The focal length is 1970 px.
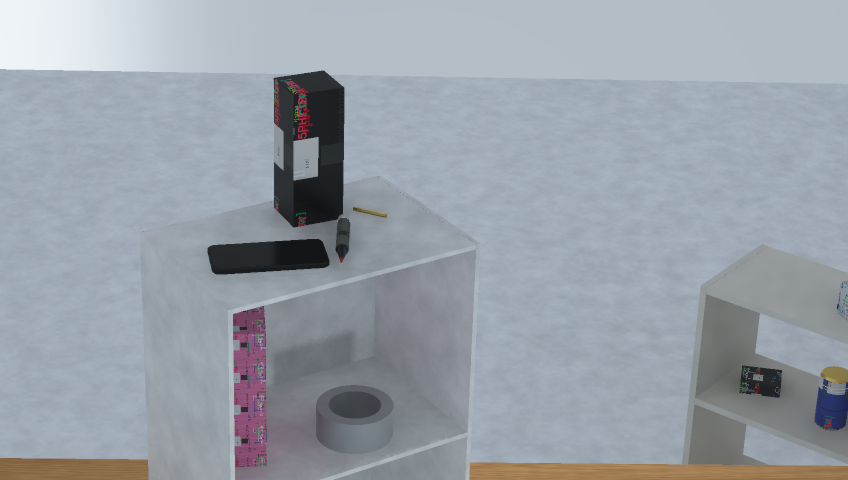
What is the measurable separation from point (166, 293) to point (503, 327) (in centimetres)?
301.7

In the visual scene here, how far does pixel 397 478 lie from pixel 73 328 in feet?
8.75

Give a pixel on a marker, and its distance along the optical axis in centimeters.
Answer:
(343, 236), 270.0 centimeters

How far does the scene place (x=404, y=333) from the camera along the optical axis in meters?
2.96

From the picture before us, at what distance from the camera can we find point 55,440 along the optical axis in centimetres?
503.9

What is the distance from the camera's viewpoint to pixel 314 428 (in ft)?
9.39

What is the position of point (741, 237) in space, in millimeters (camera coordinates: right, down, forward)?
(1002, -8, 6230)

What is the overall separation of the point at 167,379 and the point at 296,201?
12.14 inches

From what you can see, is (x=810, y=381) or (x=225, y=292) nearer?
(x=225, y=292)

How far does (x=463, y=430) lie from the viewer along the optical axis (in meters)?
2.87

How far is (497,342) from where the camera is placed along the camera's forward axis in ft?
18.28

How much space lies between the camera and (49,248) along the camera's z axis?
601.3 cm

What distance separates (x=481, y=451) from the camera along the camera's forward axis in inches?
198.99

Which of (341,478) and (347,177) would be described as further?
(347,177)

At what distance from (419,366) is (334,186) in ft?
1.11

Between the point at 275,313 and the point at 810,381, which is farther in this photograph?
the point at 810,381

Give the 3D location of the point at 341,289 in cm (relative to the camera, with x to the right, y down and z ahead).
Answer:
(-12.4, 7.4, 296.9)

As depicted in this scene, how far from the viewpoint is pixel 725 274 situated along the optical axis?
4.18 meters
